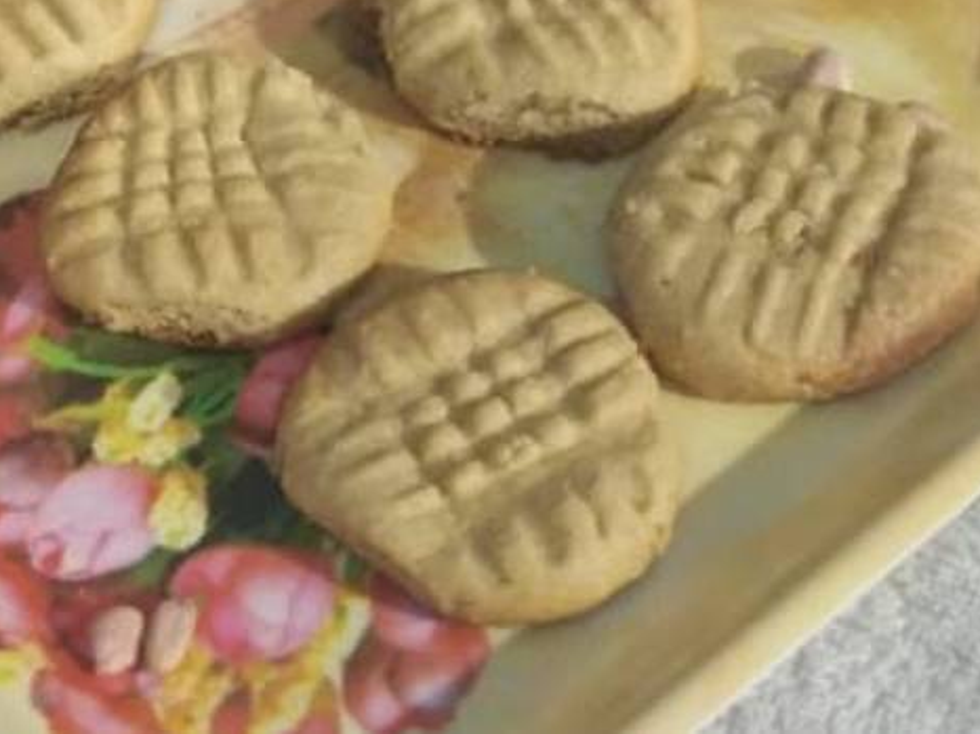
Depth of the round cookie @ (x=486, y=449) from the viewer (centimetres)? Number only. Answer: 47.8
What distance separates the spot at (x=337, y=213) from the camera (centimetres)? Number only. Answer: 50.6
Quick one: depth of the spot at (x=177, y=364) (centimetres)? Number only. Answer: 50.6
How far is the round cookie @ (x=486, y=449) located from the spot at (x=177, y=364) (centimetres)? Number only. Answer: 5.2
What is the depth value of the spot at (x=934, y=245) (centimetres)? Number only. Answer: 49.5
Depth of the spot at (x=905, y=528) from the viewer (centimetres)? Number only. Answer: 46.9
